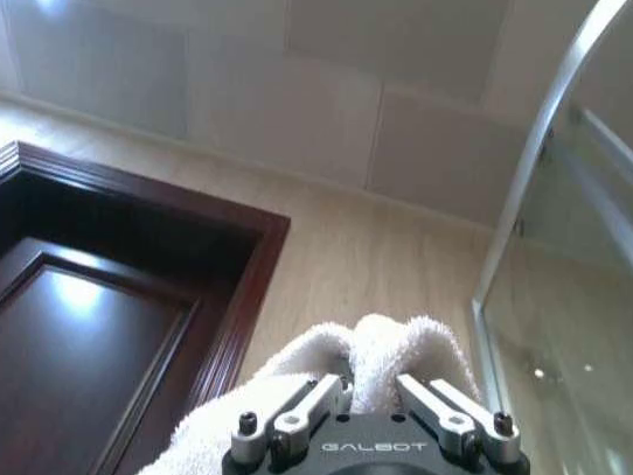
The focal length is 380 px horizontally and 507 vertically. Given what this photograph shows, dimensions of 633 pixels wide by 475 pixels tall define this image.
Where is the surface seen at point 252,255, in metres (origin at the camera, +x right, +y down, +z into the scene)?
(-0.165, 0.035, 1.008)

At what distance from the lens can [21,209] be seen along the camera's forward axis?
111.8 centimetres

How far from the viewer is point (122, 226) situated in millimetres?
1108

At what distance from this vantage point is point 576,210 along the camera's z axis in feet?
2.032

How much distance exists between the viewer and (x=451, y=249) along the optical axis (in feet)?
3.771

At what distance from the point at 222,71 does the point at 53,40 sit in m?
0.559

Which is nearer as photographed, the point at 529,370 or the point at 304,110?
the point at 529,370

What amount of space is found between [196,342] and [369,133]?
26.61 inches

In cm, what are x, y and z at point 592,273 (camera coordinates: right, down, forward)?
(45.6, 4.5, 59.1)

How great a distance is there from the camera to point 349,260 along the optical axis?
1049mm

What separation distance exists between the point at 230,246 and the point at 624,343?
0.893 metres

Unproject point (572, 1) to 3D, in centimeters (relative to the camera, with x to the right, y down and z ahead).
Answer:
(65.8, -45.5, 92.9)

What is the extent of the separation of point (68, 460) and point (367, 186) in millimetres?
930

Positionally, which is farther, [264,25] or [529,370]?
[264,25]

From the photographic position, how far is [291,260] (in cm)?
101.7

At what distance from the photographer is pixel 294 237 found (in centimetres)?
108.5

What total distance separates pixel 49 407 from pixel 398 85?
3.370 ft

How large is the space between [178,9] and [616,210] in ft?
3.783

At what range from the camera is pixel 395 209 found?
1243 millimetres

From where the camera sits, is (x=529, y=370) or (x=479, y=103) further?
(x=479, y=103)

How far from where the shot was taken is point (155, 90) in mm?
1266
